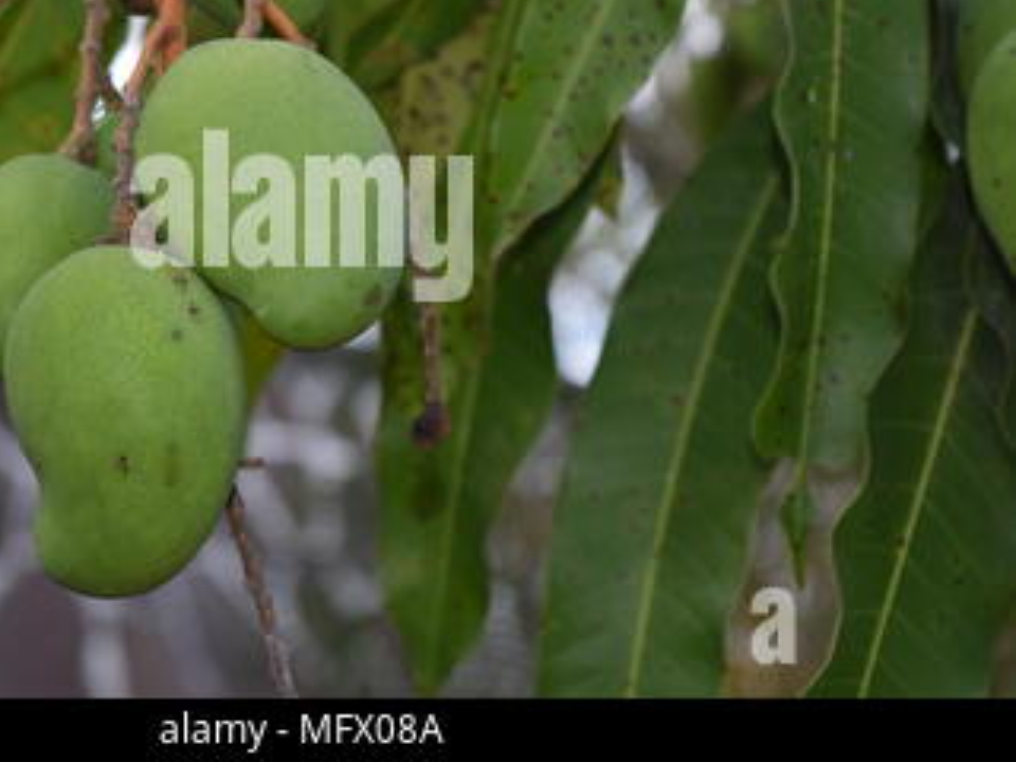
**Planning a pinch grasp on the green mango near <125, 417>: how wide is it, in cm? Roughly is fine.**
about 5 cm

**How long is the green mango near <125, 417>, measured along its longest visible side, in cm? Roughly is fine.**
about 8 cm

